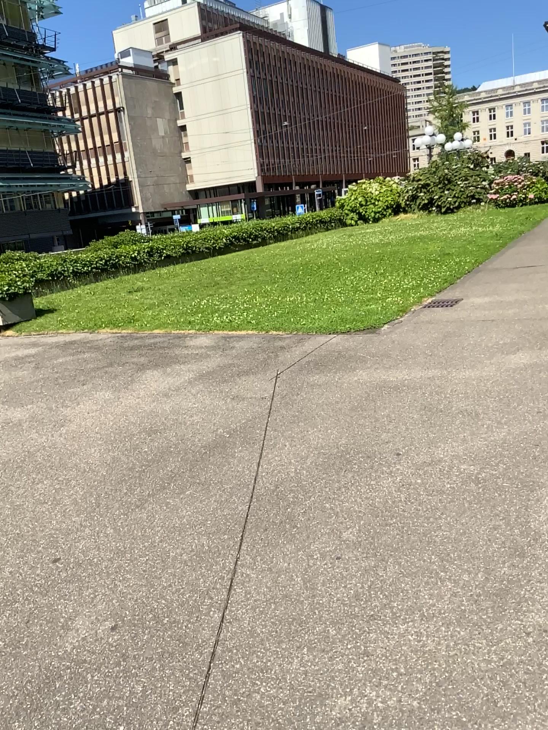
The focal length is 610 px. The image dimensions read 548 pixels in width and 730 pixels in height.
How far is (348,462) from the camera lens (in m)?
3.30

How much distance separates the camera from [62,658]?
2109 mm

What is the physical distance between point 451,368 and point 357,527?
2438mm

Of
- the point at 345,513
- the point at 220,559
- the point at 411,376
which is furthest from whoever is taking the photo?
the point at 411,376

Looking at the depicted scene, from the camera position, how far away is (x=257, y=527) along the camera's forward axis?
9.03ft

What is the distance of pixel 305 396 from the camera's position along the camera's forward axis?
4.51 metres

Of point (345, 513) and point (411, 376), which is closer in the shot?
point (345, 513)

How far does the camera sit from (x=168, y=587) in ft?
7.91

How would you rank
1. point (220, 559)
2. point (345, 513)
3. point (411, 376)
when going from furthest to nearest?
1. point (411, 376)
2. point (345, 513)
3. point (220, 559)

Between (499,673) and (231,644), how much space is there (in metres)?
0.85

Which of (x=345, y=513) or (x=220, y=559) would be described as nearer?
(x=220, y=559)

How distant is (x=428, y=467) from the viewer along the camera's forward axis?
10.2ft

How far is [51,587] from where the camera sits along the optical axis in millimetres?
2523

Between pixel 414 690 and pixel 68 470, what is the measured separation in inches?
99.6

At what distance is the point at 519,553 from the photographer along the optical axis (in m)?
2.31

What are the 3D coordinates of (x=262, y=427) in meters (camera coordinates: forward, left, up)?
(3.96, 0.07, -0.46)

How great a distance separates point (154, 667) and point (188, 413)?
99.3 inches

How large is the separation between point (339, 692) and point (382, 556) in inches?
27.9

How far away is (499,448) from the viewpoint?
126 inches

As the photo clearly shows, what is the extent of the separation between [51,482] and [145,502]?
73 cm

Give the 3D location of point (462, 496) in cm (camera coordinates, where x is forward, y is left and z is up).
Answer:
(278, -87, -64)

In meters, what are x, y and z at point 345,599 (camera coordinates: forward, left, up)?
(2.20, -0.26, -0.88)
